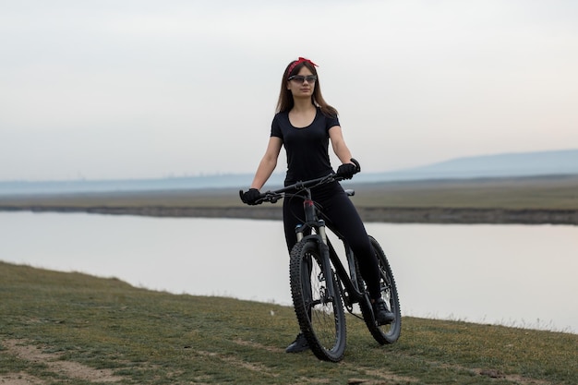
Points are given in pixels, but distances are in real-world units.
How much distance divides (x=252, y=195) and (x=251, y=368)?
4.90 feet

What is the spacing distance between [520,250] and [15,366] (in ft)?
108

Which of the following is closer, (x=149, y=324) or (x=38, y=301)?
(x=149, y=324)

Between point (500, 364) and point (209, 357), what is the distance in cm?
261

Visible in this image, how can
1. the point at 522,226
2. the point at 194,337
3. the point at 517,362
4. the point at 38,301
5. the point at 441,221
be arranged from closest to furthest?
the point at 517,362 < the point at 194,337 < the point at 38,301 < the point at 522,226 < the point at 441,221

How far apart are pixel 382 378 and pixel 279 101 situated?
2.71 m

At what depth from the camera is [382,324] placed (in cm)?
763

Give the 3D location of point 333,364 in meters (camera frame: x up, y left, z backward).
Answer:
(-1.47, -0.38, -6.80)

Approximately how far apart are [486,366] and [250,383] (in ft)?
6.75

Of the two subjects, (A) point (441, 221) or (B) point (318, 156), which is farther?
(A) point (441, 221)

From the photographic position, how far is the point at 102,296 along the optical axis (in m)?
13.8

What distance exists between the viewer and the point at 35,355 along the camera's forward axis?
7.64m

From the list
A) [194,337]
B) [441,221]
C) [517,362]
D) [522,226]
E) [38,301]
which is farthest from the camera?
[441,221]

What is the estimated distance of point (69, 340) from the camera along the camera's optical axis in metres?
8.33

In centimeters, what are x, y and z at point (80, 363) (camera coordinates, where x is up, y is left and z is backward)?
(-155, 189, -718)

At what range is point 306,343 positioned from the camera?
755 cm

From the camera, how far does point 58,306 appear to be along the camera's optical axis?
11453mm

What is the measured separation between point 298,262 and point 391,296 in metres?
2.03

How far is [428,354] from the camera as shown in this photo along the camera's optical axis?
287 inches

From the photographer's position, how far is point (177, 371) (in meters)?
6.69

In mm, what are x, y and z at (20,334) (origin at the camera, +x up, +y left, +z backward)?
(-1584, 2989, -8828)

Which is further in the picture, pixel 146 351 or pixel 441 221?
pixel 441 221

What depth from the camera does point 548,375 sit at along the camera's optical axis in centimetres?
637
